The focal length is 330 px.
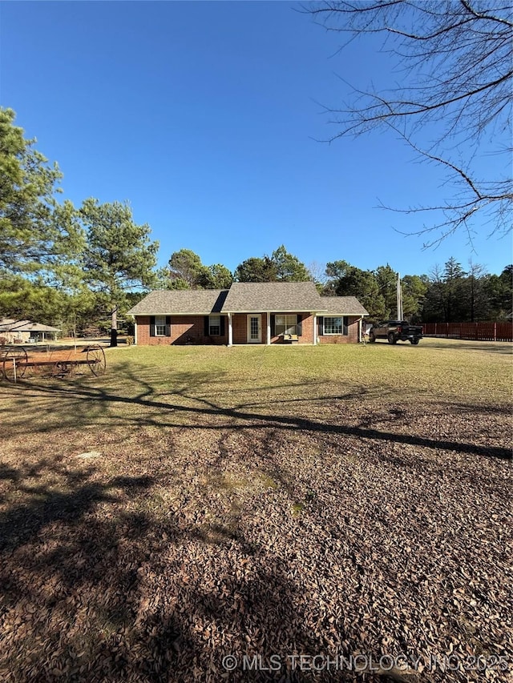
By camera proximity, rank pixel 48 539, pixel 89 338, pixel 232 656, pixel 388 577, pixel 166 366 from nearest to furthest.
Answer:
1. pixel 232 656
2. pixel 388 577
3. pixel 48 539
4. pixel 166 366
5. pixel 89 338

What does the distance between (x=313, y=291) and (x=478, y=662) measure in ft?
81.3

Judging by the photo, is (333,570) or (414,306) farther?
(414,306)

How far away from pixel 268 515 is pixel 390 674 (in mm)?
1287

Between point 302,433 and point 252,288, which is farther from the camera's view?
point 252,288

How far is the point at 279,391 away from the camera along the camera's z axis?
737 centimetres

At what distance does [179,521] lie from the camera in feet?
8.30

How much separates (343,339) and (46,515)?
25.7 m

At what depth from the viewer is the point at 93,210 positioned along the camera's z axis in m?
25.5

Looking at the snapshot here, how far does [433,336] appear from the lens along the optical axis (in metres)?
37.3

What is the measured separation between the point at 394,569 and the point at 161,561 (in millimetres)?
1445

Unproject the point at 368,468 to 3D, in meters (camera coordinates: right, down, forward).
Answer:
(1.16, 1.32, 3.41)

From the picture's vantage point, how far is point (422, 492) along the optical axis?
2930 mm

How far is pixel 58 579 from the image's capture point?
77.0 inches

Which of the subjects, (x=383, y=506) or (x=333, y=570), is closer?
(x=333, y=570)

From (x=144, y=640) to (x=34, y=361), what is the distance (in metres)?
10.4

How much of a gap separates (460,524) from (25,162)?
14.8m

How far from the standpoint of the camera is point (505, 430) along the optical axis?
177 inches

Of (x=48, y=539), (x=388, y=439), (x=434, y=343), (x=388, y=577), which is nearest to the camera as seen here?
(x=388, y=577)

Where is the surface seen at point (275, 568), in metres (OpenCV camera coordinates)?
(0.12, 1.40, 2.03)

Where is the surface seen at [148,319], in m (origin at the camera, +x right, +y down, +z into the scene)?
(-8.20, -1.71, 25.03)

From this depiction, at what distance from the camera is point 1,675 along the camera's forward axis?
4.66ft

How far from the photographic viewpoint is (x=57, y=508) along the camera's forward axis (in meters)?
2.75
